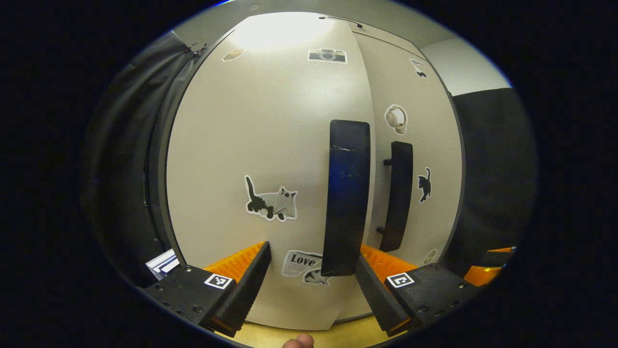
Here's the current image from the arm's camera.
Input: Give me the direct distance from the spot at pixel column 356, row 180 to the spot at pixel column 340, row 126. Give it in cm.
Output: roughly 4.7 centimeters
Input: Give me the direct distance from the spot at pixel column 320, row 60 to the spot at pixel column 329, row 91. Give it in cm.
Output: roughly 6.0 centimeters
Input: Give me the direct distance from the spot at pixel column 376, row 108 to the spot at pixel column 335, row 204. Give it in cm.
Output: roughly 16.1 centimeters
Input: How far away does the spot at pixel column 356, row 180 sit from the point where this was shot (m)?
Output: roughly 0.108 meters
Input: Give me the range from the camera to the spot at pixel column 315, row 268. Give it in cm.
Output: roughly 14.5 centimeters
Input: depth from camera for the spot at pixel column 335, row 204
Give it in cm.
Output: roughly 10.9 centimeters
